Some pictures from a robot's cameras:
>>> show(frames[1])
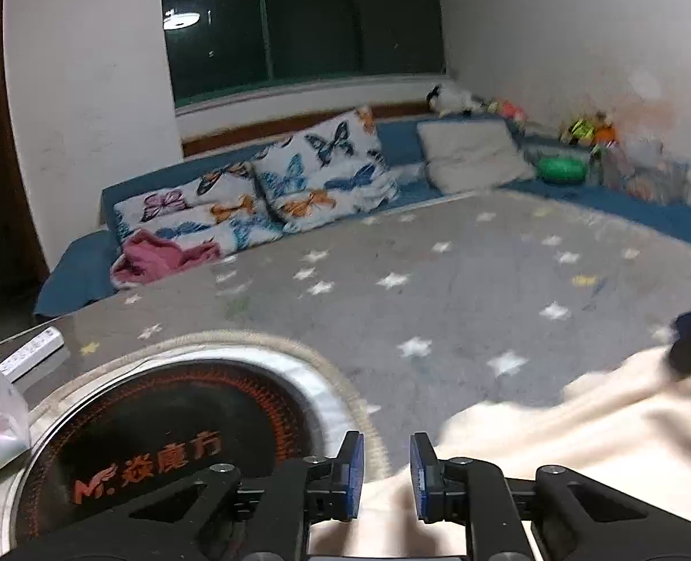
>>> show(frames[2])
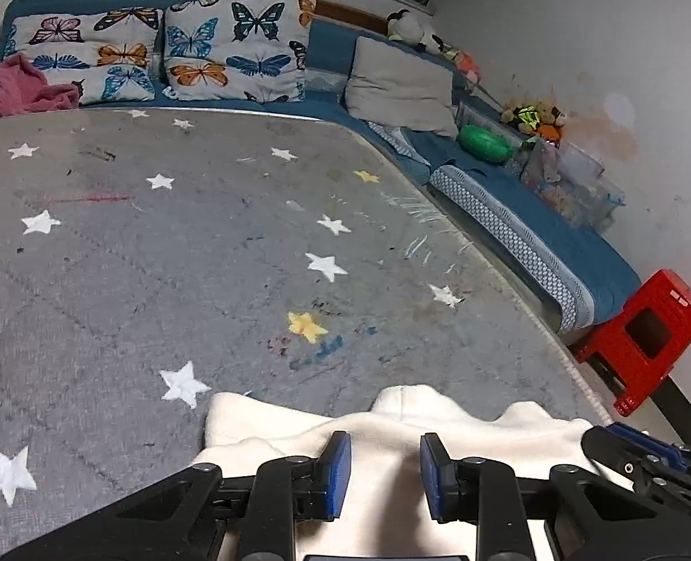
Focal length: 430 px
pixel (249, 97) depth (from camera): 1.514 m.
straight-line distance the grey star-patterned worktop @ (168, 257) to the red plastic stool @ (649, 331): 1.610 m.
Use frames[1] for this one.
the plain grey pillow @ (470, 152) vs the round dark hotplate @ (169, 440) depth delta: 1.851 m.
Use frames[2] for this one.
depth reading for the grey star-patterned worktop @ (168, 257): 0.233 m.
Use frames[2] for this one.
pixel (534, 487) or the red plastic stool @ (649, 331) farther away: The red plastic stool @ (649, 331).
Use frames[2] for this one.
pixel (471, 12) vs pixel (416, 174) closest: Pixel (416, 174).
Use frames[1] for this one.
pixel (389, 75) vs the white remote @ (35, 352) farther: Pixel (389, 75).
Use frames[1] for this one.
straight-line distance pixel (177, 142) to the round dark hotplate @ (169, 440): 1.823 m.
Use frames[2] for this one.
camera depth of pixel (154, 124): 0.369 m.
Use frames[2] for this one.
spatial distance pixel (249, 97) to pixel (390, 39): 0.859 m.
